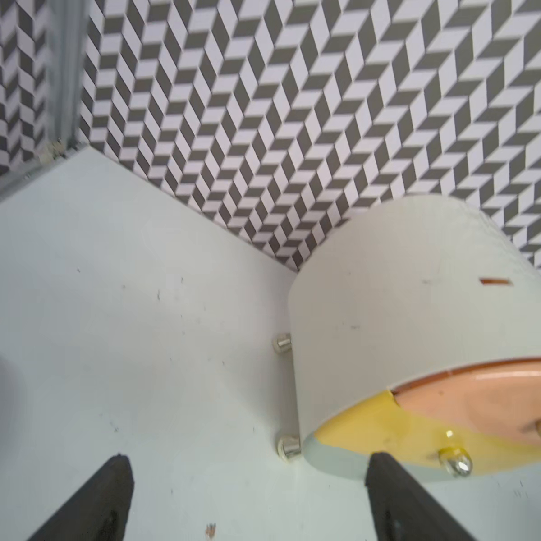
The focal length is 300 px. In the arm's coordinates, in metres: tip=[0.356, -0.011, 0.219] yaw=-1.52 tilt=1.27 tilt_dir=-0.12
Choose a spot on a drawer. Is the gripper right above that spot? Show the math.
Drawer: at (471, 395)
Where the gripper would land: (107, 536)
Gap right in the picture ~ 0.161 m
Gap up in the picture ~ 0.055 m
Picture right, in the arm's axes = (cos(yaw), sin(yaw)) = (cos(-1.52), sin(-1.52)) = (0.051, -0.999)
Picture up, in the arm's axes = (-sin(yaw), cos(yaw)) = (0.999, 0.051)
Move = gap right * picture right + gap up * picture up = 0.161 * (0.051, -0.999) + 0.055 * (0.999, 0.051) = (0.063, -0.158) m
Target = tip + move = (0.356, -0.011) + (0.063, -0.158) = (0.419, -0.169) m
Length of the move = sqrt(0.063**2 + (-0.158)**2) = 0.170 m
Lined up (within 0.02 m)? 0.170 >= 0.02, so no
